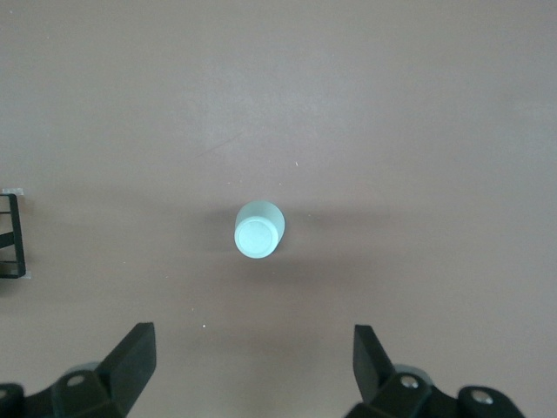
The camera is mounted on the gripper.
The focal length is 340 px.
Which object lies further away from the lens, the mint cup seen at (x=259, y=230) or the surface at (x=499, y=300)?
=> The surface at (x=499, y=300), by depth.
